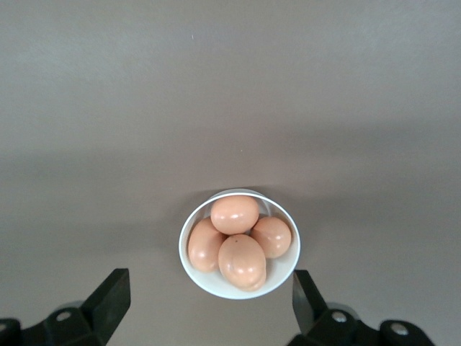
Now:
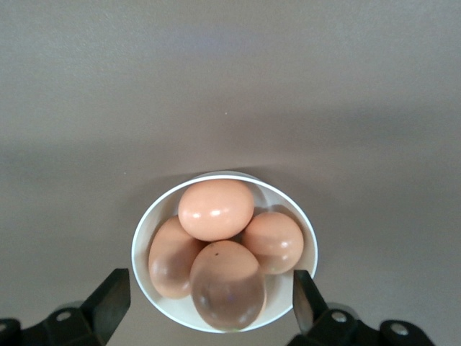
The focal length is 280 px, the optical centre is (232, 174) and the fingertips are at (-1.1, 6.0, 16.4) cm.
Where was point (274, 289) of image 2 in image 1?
[271, 268]
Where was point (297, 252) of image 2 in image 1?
[287, 244]
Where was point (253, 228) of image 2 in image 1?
[258, 227]
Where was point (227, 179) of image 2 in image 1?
[242, 195]
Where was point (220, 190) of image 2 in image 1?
[237, 202]
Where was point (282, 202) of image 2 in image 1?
[278, 211]
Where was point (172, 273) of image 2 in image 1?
[205, 255]
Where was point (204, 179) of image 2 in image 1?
[228, 195]
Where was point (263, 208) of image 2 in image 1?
[265, 214]
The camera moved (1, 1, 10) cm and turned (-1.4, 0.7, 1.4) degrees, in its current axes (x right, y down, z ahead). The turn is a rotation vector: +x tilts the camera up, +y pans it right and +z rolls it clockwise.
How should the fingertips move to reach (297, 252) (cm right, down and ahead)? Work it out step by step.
In image 1: (287, 244)
Lens distortion: small
Corrected for the turn = (287, 244) rotated by (1.4, -0.7, -1.4) degrees = (285, 235)
Disparity in y = 235 − 252 = -17 px
Pixels from centre = 235 − 174 = 61 px
Depth = (focal length × move down − pixels from centre × move ahead) / disparity = (280 × 1 − 61 × 10) / (-17) = (280 − 610) / (-17) = -330 / (-17) = 19.4 cm
Right of the camera = (x − centre x) × depth / focal length = (297 − 232) × 19.4 / 280 = 4.5 cm
Down from the camera = (y − centre y) × depth / focal length = (252 − 174) × 19.4 / 280 = 5.4 cm
Offset = (right, down, depth) − fingertips = (4.5, 5.4, 19.4) − (-1.1, 6.0, 16.4) = (5.6, -0.6, 3.0) cm
Would the fingertips close on that exact spot? no
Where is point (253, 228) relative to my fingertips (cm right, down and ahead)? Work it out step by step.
In image 1: (258, 227)
Lens distortion: small
Corrected for the turn = (258, 227) rotated by (1.4, -0.7, -1.4) degrees = (256, 219)
Disparity in y = 219 − 228 = -9 px, too small to triangulate
Depth by eye ≈ 18.7 cm
Right of the camera = (x − centre x) × depth / focal length = (253 − 232) × 18.7 / 280 = 1.4 cm
Down from the camera = (y − centre y) × depth / focal length = (228 − 174) × 18.7 / 280 = 3.6 cm
Offset = (right, down, depth) − fingertips = (1.4, 3.6, 18.7) − (-1.1, 6.0, 16.4) = (2.5, -2.4, 2.3) cm
Would the fingertips close on that exact spot? no
